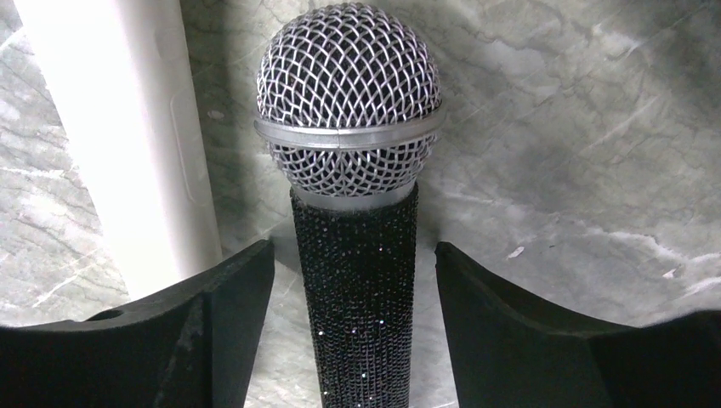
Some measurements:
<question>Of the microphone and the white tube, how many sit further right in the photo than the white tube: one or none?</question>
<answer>One</answer>
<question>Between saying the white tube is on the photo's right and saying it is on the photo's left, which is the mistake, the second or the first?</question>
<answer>The first</answer>
